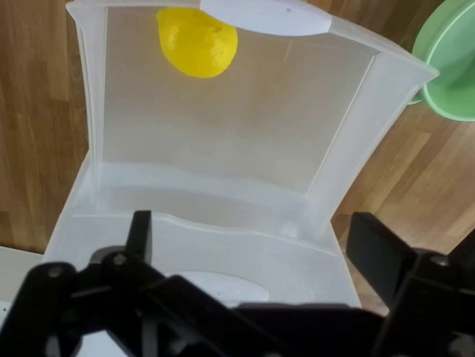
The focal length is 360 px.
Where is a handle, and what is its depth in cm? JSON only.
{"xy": [282, 18], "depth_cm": 23.2}
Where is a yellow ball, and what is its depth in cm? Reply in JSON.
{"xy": [198, 38], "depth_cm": 25.8}
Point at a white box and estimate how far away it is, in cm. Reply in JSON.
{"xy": [5, 264], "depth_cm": 65.9}
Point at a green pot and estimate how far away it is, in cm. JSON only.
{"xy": [458, 41], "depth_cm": 43.1}
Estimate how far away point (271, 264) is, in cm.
30.1
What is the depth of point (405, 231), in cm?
63.3
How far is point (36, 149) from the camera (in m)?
0.55
